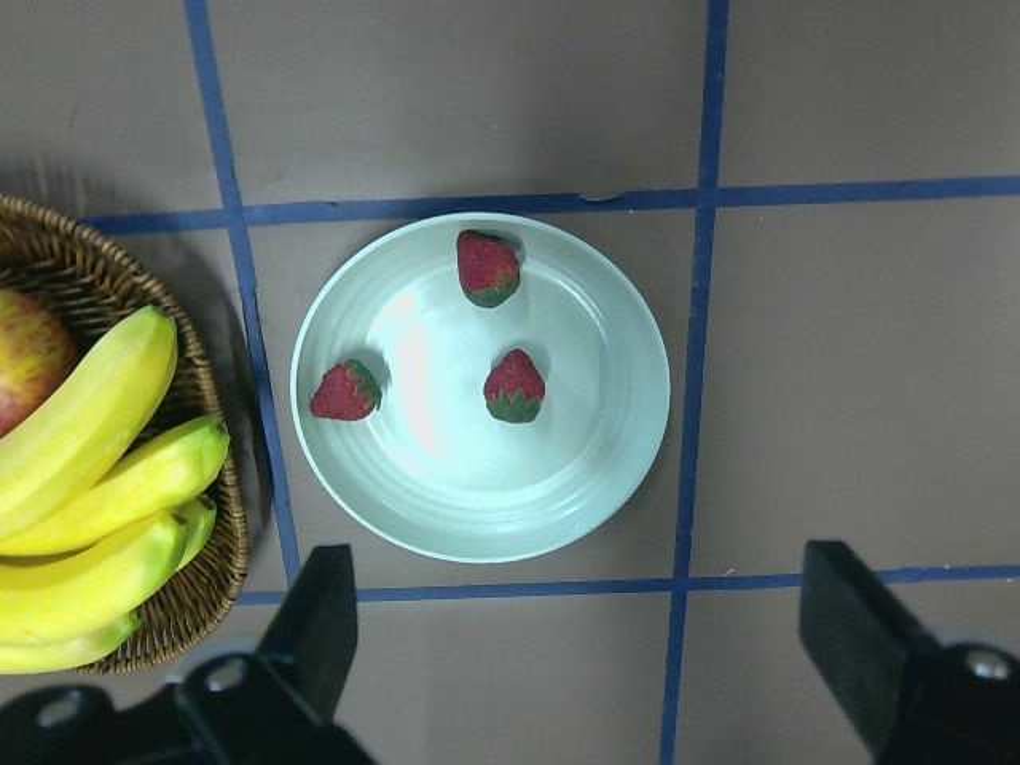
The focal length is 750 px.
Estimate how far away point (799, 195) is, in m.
0.376
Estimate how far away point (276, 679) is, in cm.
10.3
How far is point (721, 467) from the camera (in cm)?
43.2
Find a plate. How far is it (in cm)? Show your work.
Pixel: (451, 482)
Endpoints: (290, 388), (668, 388)
Size in pixels = 668 − 290 = 378 px
Physical size ≈ 19.5 cm
Depth = focal length × physical size ÷ size in pixels = 750 × 19.5 ÷ 378 = 38.7 cm
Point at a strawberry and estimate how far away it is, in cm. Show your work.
Pixel: (515, 389)
Endpoints: (494, 370), (538, 414)
Size in pixels = √((538 − 494)² + (414 − 370)²) = 62 px
Physical size ≈ 3.2 cm
Depth = focal length × physical size ÷ size in pixels = 750 × 3.2 ÷ 62 = 38.7 cm
